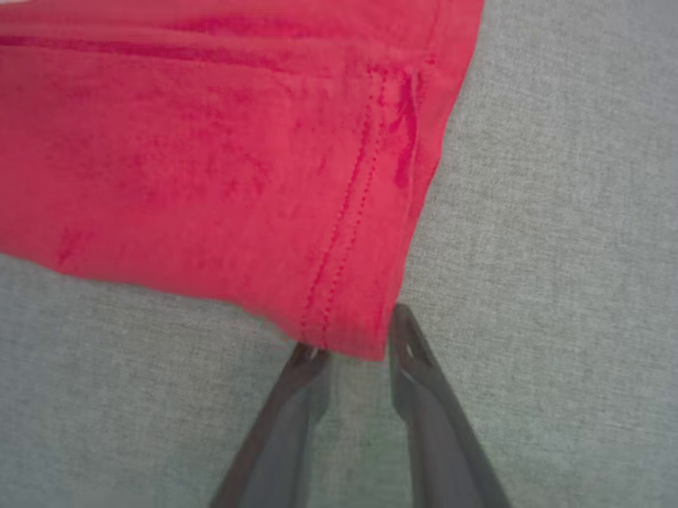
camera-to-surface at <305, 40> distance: 12 cm
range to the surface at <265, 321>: 10 cm
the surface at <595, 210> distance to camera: 12 cm
